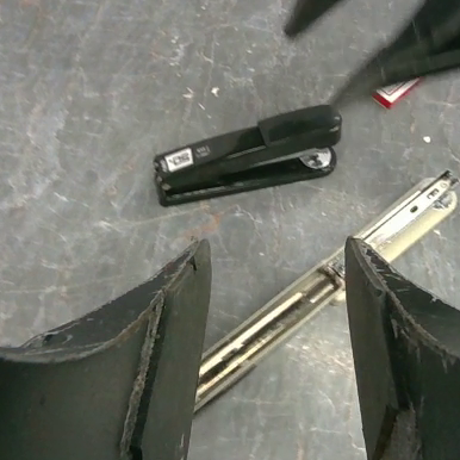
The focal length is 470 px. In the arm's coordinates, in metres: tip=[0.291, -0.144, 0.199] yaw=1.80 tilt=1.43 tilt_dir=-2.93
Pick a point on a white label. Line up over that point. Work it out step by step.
White label: at (179, 160)
Going straight down, the gripper lands at: (253, 369)
Error right in the picture ≈ -0.060 m
Error up in the picture ≈ 0.140 m
Picture right, in the arm's axes = (cos(yaw), sin(yaw)) = (cos(1.80), sin(1.80)) = (-0.227, 0.974)
Picture up, in the arm's axes = (-sin(yaw), cos(yaw)) = (-0.974, -0.227)
Move = error right × picture right + error up × picture up = -0.060 × (-0.227, 0.974) + 0.140 × (-0.974, -0.227) = (-0.123, -0.090) m
Goal = tip + move = (0.291, -0.144) + (-0.123, -0.090) = (0.168, -0.234) m
Length of the move = √((-0.123)² + (-0.090)²) = 0.152 m
Lined up to begin with (within 0.02 m)? 0.152 ≥ 0.02, so no
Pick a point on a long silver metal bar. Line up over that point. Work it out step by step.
Long silver metal bar: at (428, 203)
Going straight down, the gripper lands at: (253, 369)
Error right in the picture ≈ 0.134 m
Error up in the picture ≈ 0.125 m
Picture right, in the arm's axes = (cos(yaw), sin(yaw)) = (cos(1.80), sin(1.80)) = (-0.227, 0.974)
Picture up, in the arm's axes = (-sin(yaw), cos(yaw)) = (-0.974, -0.227)
Move = error right × picture right + error up × picture up = 0.134 × (-0.227, 0.974) + 0.125 × (-0.974, -0.227) = (-0.152, 0.102) m
Goal = tip + move = (0.291, -0.144) + (-0.152, 0.102) = (0.139, -0.042) m
Length of the move = √((-0.152)² + 0.102²) = 0.183 m
Lined up to begin with (within 0.02 m)? 0.183 ≥ 0.02, so no
